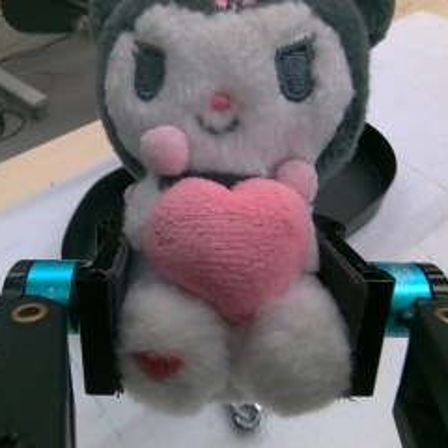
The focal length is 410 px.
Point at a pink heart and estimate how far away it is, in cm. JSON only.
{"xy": [226, 245], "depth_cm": 7.1}
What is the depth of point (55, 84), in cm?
169.4
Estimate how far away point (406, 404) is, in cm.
7.2
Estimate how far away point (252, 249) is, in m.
0.071
